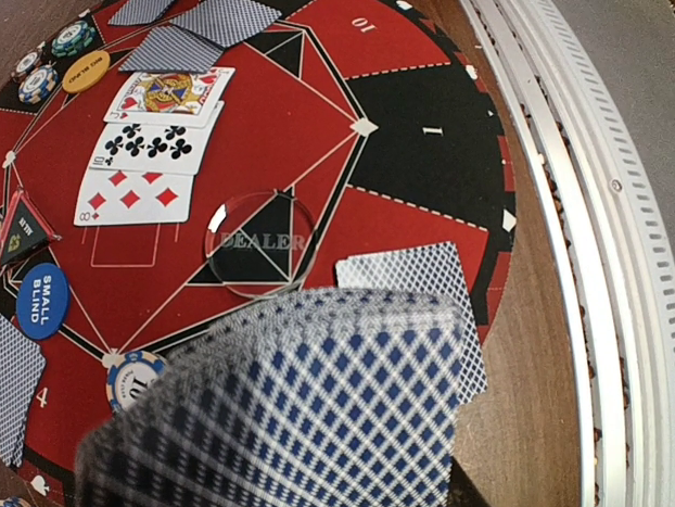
what is distance between the point at column 619, row 35 and the point at column 185, row 336
I need it in centimeters. 53.6
which one is more distant the point at column 157, row 33 or the card deck at column 294, row 419 point at column 157, row 33
Can you estimate how far the card deck at column 294, row 419 is from the point at column 151, row 212 (centimeters)? 19.0
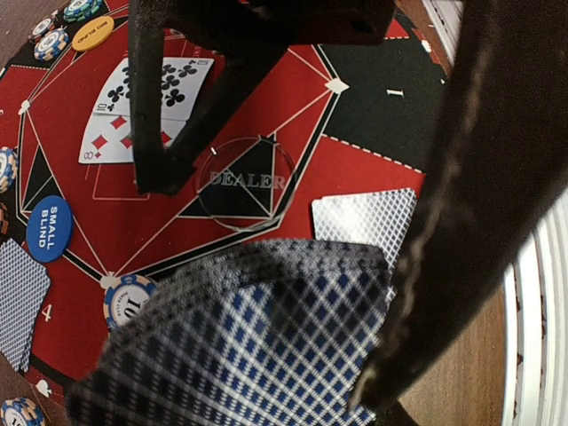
what is distance between the point at column 172, row 131 and the blue button disc at column 48, row 228
I need it in centimeters. 11.5
which one is more distant the point at column 135, row 306 or the point at column 172, row 131 point at column 172, row 131
Can you estimate how far the point at column 82, row 42 is from the point at column 59, row 53 (centimeters)? 3.3
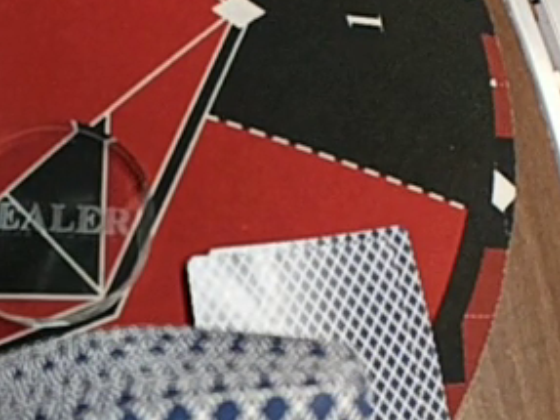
what is distance between the point at column 266, row 155 and the point at column 217, row 311
I need it in centimeters. 5.2
Can you estimate how far the point at column 205, row 348 is from the point at column 291, row 254 (centimeters)? 12.8
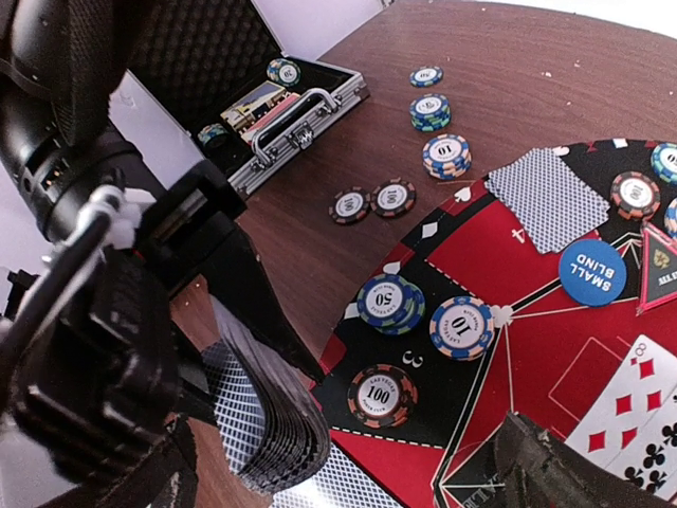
what is distance between the point at column 336, row 216 and the tabletop at column 509, row 65
I need it in centimeters. 26.4
Can you estimate how far the point at column 420, row 264 is from the point at column 48, row 173 (centimeters)? 23.3
